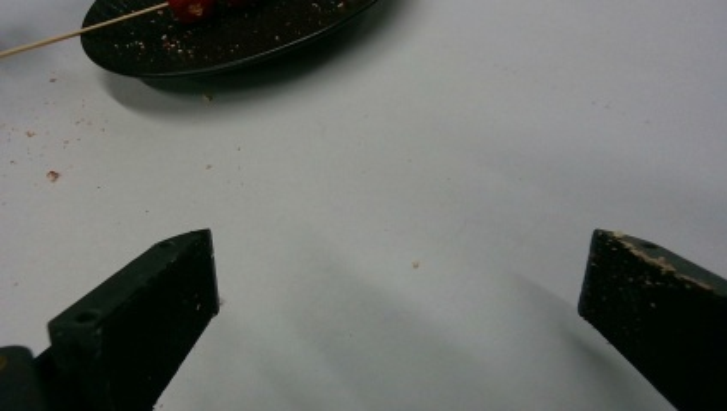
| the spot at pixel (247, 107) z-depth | 19 centimeters |
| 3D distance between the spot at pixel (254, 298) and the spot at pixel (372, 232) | 5 centimeters |
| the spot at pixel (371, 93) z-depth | 18 centimeters |
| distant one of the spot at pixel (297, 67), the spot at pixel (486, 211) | the spot at pixel (297, 67) |
